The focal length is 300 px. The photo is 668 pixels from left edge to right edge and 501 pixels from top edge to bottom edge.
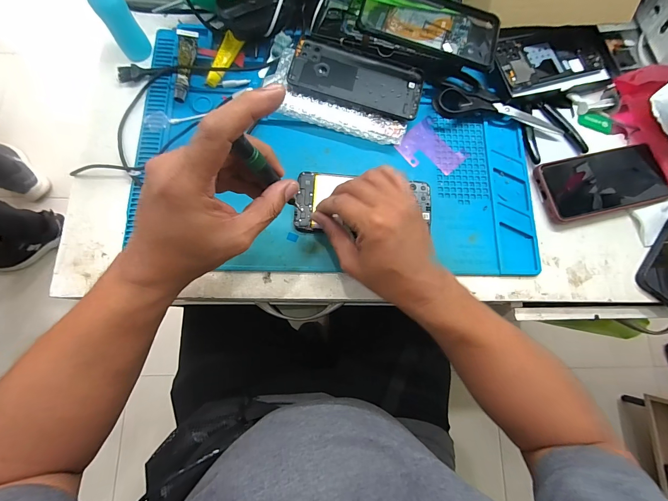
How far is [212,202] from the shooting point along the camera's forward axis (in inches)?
8.31

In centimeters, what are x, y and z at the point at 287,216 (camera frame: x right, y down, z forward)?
(-5.5, -4.0, 35.6)

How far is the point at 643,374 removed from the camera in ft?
3.430

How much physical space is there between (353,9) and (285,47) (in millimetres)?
100

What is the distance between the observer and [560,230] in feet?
1.231

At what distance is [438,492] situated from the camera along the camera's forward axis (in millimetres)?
251

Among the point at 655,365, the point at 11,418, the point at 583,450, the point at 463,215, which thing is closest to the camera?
the point at 11,418

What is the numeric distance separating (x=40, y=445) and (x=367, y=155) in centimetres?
41.5

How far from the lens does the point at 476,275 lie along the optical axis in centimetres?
35.9

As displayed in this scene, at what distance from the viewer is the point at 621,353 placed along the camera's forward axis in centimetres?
101.6

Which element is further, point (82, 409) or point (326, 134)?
point (326, 134)

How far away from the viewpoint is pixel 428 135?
15.47 inches

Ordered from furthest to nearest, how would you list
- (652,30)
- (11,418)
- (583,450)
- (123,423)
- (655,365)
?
1. (655,365)
2. (123,423)
3. (652,30)
4. (583,450)
5. (11,418)

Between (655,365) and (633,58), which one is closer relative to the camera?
(633,58)

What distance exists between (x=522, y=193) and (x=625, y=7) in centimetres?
27.4

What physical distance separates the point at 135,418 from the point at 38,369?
0.960 metres

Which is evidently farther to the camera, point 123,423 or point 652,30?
point 123,423

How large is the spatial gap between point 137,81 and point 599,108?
61.4cm

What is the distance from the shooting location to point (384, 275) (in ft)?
0.897

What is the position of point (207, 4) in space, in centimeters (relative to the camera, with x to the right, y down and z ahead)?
(-15.6, -30.3, 37.3)

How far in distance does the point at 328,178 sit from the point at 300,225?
67 millimetres

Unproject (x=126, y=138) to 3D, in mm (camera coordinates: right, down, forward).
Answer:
(-249, -134, 365)

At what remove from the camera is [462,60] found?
1.207 feet
